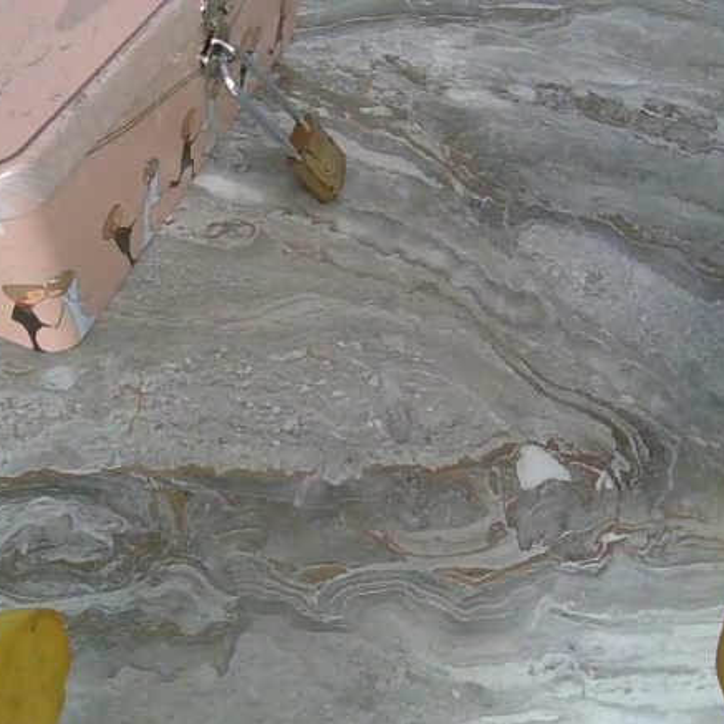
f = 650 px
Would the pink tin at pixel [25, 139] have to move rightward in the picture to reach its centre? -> Yes.
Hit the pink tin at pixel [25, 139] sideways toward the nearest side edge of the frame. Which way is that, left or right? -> Left.
